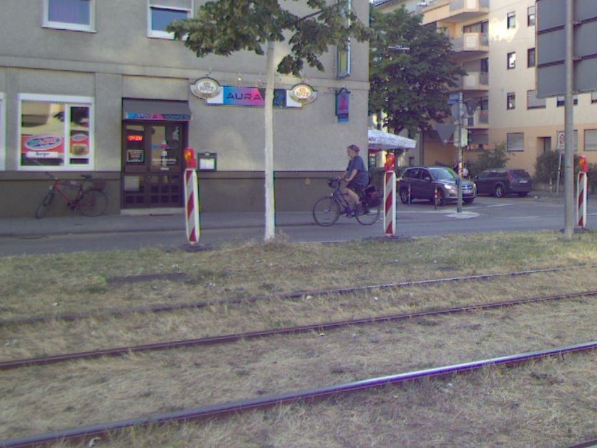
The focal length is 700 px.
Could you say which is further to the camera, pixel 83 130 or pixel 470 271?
pixel 83 130

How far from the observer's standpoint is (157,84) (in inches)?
784

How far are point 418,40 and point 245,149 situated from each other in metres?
30.1

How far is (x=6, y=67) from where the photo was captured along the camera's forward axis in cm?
1859

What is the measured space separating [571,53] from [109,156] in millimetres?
12724

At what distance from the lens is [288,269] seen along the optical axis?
8.70 metres

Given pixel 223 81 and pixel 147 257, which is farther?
pixel 223 81

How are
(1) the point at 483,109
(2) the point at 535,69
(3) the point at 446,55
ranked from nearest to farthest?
(2) the point at 535,69 → (1) the point at 483,109 → (3) the point at 446,55

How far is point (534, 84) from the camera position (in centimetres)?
1230

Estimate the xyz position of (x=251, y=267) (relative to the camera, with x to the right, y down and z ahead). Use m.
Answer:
(-0.52, 0.49, 8.70)

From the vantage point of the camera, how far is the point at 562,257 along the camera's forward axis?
9.20 meters

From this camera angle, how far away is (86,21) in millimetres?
19155

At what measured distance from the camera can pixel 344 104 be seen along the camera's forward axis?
2171 cm

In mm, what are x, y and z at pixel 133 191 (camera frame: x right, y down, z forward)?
(-4331, -891, 19994)

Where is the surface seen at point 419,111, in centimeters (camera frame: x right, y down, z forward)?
(831, -735, 4696)

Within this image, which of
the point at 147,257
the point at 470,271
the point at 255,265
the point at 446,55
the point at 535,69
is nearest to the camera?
the point at 470,271

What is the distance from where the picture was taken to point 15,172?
18.9 meters

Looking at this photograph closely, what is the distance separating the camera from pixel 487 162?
148 feet

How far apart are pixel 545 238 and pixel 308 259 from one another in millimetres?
4074

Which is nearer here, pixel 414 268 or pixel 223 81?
pixel 414 268

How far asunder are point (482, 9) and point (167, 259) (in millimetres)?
45769

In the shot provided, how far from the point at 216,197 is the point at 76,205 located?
3635 mm

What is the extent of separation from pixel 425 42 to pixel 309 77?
27817mm
